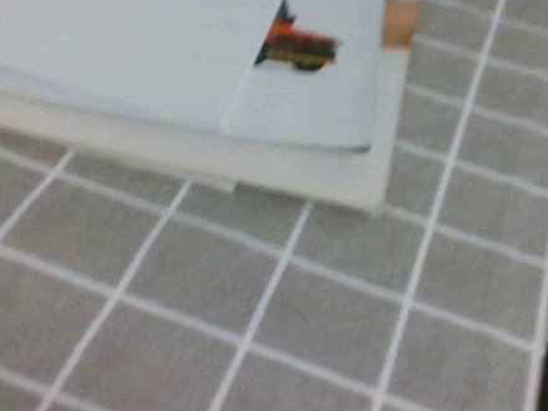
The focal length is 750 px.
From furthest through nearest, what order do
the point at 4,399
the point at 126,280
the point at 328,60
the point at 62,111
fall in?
1. the point at 328,60
2. the point at 62,111
3. the point at 126,280
4. the point at 4,399

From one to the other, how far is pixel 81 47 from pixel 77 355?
5.59 inches

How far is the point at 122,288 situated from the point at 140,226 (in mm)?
28

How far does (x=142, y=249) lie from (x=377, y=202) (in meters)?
0.09

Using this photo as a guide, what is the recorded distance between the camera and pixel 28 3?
1.112ft

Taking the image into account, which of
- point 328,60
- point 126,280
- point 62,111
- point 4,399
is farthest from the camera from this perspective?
point 328,60

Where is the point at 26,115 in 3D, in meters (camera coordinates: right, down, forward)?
(-0.098, -0.036, 0.305)

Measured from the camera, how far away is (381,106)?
332mm

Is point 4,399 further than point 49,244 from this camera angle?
No

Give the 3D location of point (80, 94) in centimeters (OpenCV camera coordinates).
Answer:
(-7.9, -4.6, 31.1)

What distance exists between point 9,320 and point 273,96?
0.14m

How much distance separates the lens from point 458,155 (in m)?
0.33

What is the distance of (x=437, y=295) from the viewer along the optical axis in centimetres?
27.9

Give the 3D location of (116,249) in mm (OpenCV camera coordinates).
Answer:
(-57, 16, 276)

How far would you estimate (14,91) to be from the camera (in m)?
0.31

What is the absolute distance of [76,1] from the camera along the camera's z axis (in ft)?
1.13

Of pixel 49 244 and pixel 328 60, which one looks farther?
pixel 328 60

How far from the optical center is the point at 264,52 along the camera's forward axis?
0.34m

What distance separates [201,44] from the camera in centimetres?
34.0

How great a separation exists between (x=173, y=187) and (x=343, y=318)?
3.34 inches

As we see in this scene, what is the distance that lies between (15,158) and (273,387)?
136 millimetres

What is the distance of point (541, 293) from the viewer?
28.5cm

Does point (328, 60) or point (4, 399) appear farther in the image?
point (328, 60)
